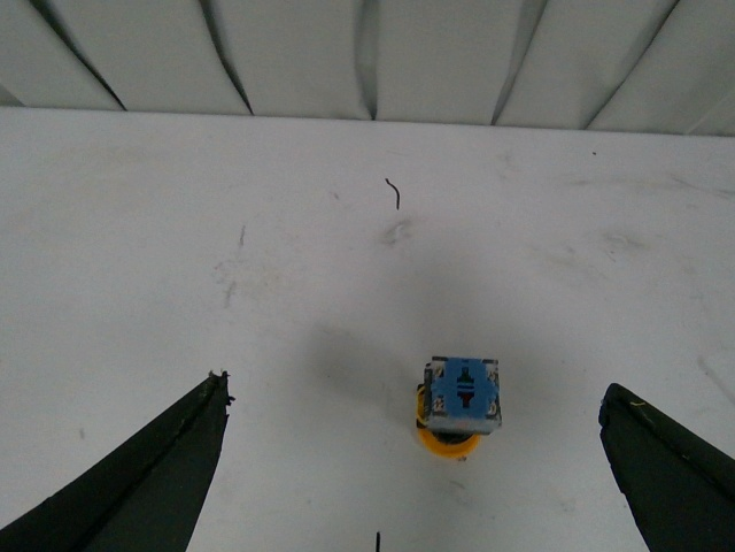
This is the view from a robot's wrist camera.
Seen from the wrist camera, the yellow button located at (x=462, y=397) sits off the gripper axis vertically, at 8.2 cm down.
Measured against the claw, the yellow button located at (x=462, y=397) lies right.
